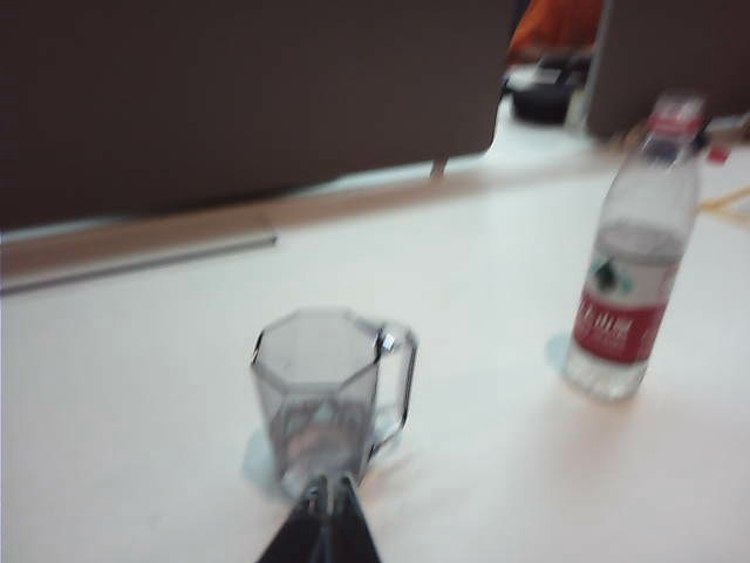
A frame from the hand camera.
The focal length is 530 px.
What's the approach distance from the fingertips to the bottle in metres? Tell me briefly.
Estimated 0.283 m.
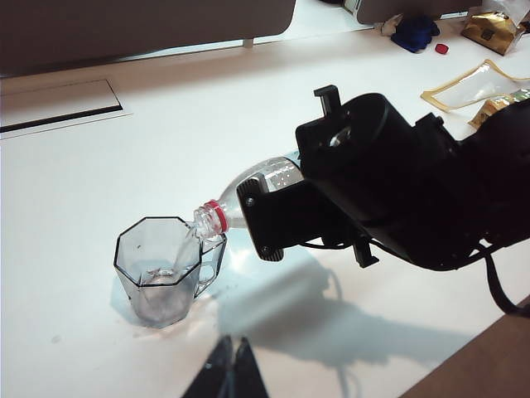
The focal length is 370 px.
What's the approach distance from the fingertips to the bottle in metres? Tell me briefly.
Estimated 0.226 m.
